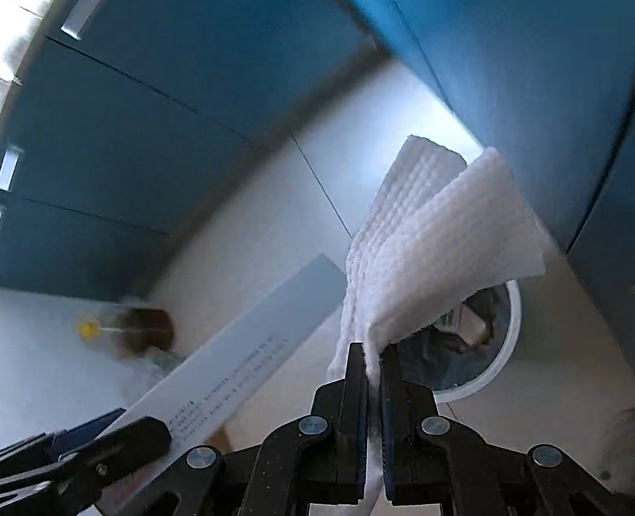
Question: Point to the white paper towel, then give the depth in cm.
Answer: 446,227, 12 cm

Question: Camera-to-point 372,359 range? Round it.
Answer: 11 cm

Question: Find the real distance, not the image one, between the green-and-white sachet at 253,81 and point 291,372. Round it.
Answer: I don't see any green-and-white sachet in this image.

